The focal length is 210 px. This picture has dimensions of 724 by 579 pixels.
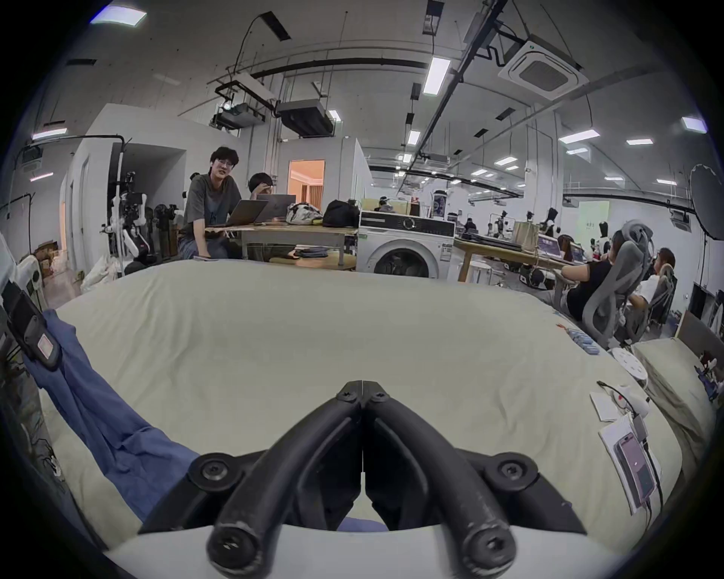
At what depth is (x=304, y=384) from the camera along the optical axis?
30.8cm

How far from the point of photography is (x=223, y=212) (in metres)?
1.349

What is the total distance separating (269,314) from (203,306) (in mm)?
211

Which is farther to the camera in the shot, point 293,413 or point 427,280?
point 427,280

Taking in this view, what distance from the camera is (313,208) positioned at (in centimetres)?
133.1

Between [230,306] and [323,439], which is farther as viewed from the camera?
[230,306]

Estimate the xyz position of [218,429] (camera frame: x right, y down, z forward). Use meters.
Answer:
(-0.185, 0.180, 0.196)

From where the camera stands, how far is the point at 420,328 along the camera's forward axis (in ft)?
1.699

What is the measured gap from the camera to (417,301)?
0.698m

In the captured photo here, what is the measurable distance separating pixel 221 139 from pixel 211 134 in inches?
16.08

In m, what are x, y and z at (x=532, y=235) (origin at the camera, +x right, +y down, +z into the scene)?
(1.145, -0.368, 1.114)

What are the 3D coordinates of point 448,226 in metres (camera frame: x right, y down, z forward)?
(0.519, -0.382, 1.188)

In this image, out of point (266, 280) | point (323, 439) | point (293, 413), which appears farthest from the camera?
point (266, 280)

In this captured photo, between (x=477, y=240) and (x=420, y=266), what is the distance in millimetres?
414

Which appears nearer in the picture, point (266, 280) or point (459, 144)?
point (266, 280)

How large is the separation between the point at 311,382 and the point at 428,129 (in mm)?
7205

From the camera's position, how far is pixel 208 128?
10.765 ft

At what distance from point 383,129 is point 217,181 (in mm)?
7687

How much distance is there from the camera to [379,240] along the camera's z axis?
1252 mm

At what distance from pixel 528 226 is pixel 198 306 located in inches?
69.41

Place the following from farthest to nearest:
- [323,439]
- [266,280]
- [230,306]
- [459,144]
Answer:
1. [459,144]
2. [266,280]
3. [230,306]
4. [323,439]

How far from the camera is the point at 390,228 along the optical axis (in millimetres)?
1219

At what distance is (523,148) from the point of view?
4.519 m
